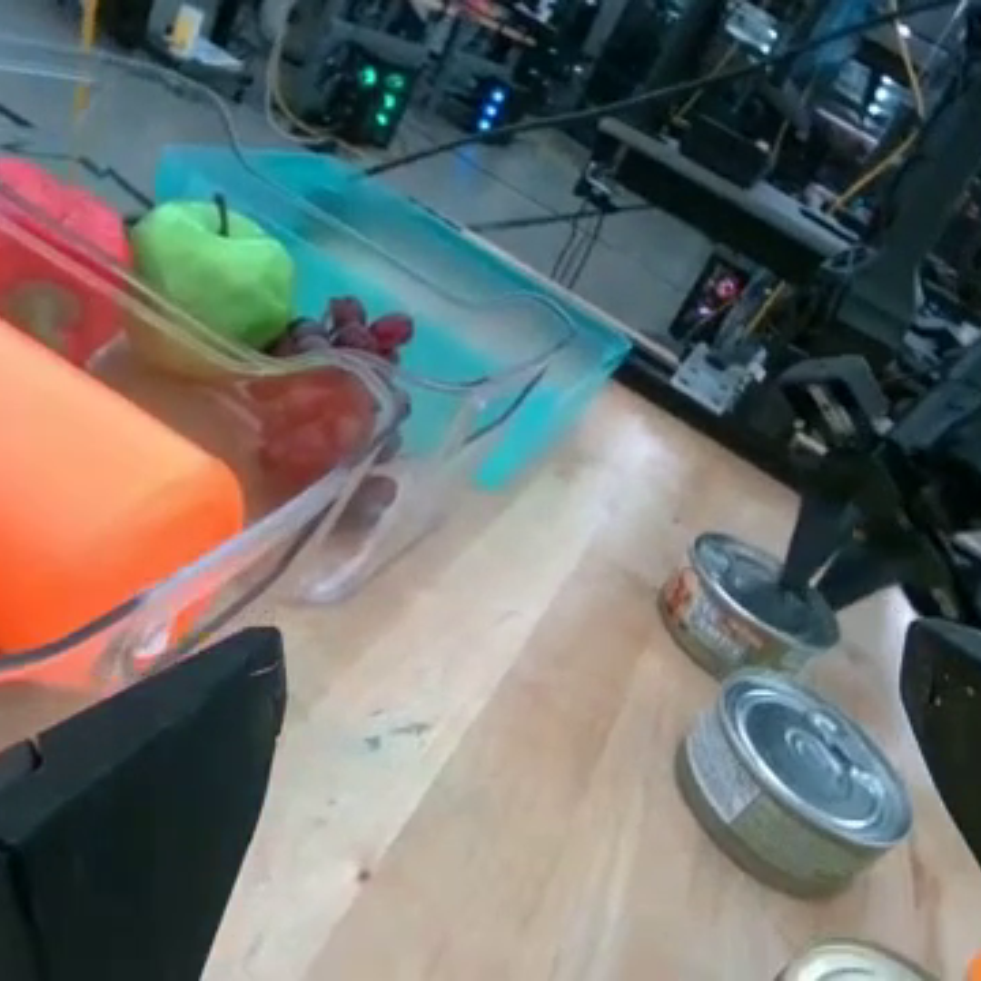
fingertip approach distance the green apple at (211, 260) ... 29.3 cm
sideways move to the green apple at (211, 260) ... 14.0 cm left
